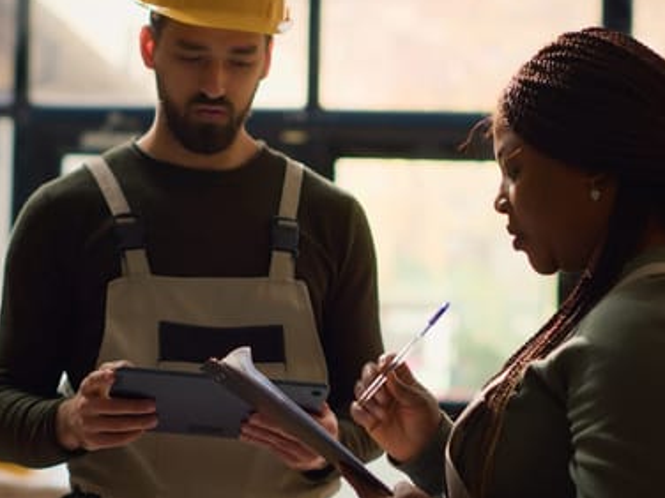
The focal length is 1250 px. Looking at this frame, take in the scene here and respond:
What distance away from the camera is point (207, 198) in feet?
5.95

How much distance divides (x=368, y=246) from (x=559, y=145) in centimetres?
74

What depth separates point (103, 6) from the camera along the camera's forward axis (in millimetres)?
4302

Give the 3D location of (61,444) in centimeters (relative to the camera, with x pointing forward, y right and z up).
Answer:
(167, -37, -26)

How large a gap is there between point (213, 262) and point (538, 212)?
26.8 inches

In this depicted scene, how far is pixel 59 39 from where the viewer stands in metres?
4.30

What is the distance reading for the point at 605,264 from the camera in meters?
1.20

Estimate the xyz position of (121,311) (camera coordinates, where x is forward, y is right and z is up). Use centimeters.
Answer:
(173, -29, -9)

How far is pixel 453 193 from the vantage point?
4125mm

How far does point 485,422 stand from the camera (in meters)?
1.21

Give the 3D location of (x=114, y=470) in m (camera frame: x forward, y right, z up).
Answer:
(1.70, -0.30, -0.30)

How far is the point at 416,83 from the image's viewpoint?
4168 millimetres

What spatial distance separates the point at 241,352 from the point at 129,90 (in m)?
3.02

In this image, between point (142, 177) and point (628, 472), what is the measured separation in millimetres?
991

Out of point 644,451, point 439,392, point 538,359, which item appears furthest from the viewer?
point 439,392

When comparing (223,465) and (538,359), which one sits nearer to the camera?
(538,359)

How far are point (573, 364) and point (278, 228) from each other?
0.77m

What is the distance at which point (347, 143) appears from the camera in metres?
4.14

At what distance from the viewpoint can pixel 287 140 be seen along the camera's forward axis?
4.13 meters

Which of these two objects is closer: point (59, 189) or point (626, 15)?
point (59, 189)

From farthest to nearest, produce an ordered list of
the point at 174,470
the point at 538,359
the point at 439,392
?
1. the point at 439,392
2. the point at 174,470
3. the point at 538,359

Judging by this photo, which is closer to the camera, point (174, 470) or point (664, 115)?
point (664, 115)

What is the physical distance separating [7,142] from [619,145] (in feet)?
11.3
